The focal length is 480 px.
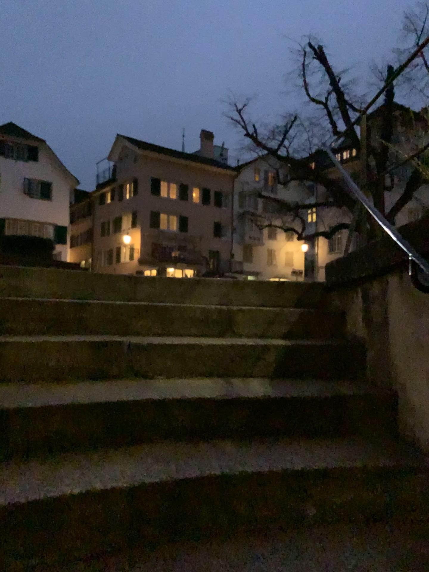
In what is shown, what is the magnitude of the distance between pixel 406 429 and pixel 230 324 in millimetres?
986

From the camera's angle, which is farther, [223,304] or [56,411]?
[223,304]

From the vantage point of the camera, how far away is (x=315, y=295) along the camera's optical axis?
286 cm

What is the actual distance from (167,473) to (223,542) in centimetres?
25

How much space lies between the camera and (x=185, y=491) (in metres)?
1.38

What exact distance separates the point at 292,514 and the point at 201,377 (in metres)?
0.68

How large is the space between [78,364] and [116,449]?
394 mm

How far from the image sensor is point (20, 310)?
2068 millimetres

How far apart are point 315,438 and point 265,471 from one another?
39cm

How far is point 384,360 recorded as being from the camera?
2033mm

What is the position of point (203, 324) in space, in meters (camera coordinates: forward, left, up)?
(2.43, 0.05, -0.22)

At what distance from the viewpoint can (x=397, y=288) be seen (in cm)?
192

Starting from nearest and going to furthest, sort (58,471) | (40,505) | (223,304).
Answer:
(40,505) → (58,471) → (223,304)

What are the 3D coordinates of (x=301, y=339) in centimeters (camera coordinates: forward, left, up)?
(242, -45, -30)

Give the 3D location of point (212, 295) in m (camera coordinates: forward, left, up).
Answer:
(2.76, 0.01, -0.09)

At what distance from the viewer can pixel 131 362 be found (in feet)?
6.52

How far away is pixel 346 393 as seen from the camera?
1969 millimetres

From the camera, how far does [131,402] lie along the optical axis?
5.46ft

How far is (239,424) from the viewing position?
1795mm

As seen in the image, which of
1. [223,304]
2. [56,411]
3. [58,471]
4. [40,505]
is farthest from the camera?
[223,304]

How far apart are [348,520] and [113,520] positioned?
0.71 metres
